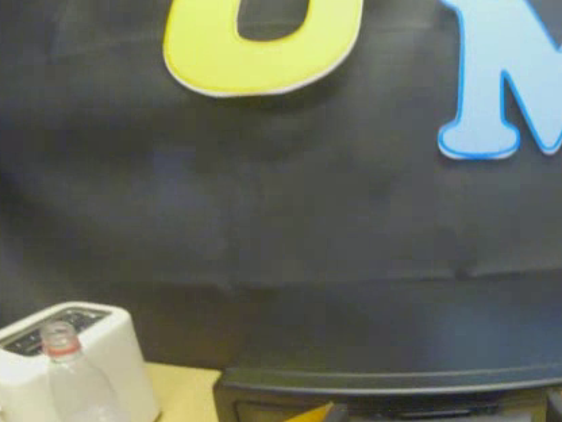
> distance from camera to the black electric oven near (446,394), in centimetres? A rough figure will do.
23 centimetres
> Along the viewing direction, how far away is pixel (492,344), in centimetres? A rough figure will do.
28 centimetres
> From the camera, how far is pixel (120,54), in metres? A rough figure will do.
0.63 metres
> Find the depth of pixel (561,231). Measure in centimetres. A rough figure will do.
51 centimetres
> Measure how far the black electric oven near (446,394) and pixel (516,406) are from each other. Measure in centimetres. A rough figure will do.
5 centimetres
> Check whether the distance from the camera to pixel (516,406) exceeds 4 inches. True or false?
true
